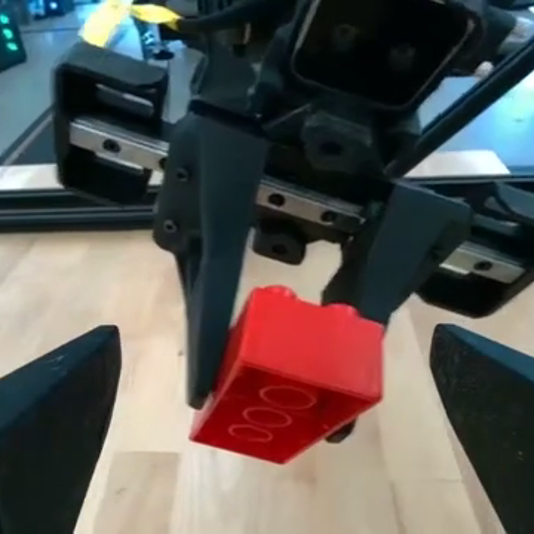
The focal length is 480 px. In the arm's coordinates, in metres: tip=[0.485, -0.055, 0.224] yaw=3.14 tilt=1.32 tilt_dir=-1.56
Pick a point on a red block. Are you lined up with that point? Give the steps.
Red block: at (294, 377)
Where the gripper would land if lowered straight down: (275, 355)
Error right in the picture ≈ 0.003 m
Error up in the picture ≈ -0.008 m
Picture right, in the arm's axes = (cos(yaw), sin(yaw)) = (cos(3.14), sin(3.14)) = (-1.000, 0.002)
Picture up, in the arm's axes = (-sin(yaw), cos(yaw)) = (-0.002, -1.000)
Move = error right * picture right + error up * picture up = 0.003 * (-1.000, 0.002) + (-0.008) * (-0.002, -1.000) = (-0.003, 0.008) m
Goal = tip + move = (0.485, -0.055) + (-0.003, 0.008) = (0.482, -0.047) m
Length of the move = sqrt((-0.003)^2 + 0.008^2) = 0.009 m
Lined up (within 0.02 m)? 0.009 < 0.02, so yes
